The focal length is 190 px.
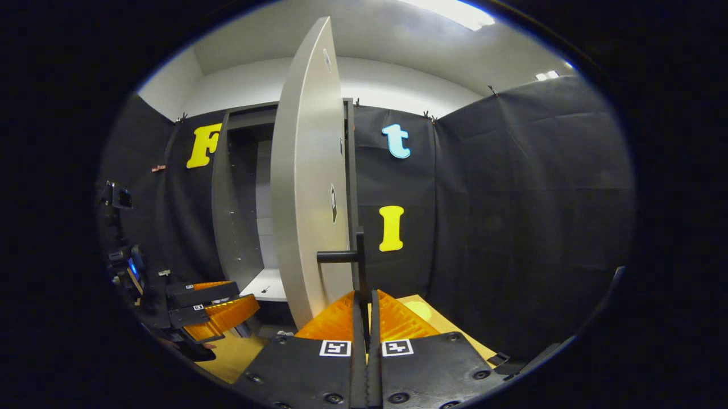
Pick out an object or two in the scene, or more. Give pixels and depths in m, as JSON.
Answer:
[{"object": "door", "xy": [307, 187], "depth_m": 0.123}]

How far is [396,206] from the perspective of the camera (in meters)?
1.097

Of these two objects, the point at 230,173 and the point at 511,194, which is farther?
the point at 511,194

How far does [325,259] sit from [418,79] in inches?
82.82

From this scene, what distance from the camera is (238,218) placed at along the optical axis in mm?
488

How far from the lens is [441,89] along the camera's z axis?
4.813 ft

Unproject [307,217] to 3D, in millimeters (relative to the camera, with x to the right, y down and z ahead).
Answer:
(-40, 7, 121)

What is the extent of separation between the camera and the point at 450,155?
1061mm

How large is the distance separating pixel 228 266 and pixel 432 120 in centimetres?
154.4

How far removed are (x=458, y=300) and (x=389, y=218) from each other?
784 mm

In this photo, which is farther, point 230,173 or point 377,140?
point 377,140

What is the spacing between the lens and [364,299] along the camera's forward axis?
0.117 meters

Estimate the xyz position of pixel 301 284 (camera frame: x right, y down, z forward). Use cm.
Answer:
(-3.9, 5.3, 9.9)

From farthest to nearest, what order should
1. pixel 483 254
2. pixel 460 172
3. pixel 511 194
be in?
pixel 460 172 → pixel 483 254 → pixel 511 194

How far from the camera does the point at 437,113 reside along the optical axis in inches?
48.57

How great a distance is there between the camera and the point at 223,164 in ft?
1.270

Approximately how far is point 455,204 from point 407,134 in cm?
61.4

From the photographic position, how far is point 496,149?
724mm
